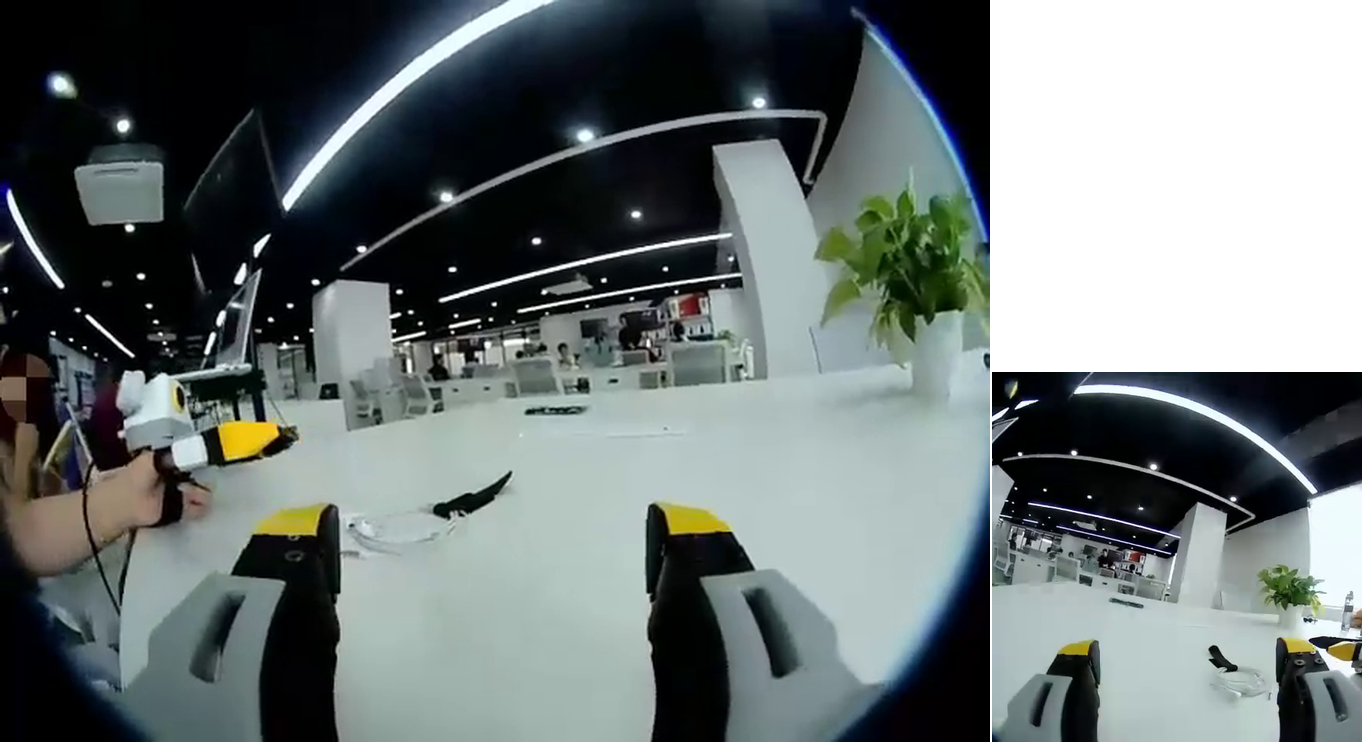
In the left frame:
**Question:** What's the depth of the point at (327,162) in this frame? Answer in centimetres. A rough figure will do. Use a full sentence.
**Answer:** Measured from the camera, the point at (327,162) is 192 centimetres away.

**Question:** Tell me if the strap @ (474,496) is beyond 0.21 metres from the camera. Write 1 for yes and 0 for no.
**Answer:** 1

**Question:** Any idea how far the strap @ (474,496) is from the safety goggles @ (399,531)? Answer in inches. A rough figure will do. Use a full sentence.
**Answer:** The Euclidean distance from the strap @ (474,496) to the safety goggles @ (399,531) measures 3 inches.

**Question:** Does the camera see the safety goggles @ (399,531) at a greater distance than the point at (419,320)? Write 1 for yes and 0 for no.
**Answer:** 0

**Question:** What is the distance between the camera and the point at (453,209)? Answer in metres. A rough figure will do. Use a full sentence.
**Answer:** The distance between the lens and the point at (453,209) is 3.60 metres.

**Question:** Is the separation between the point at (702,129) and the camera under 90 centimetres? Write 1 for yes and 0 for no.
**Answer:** 0

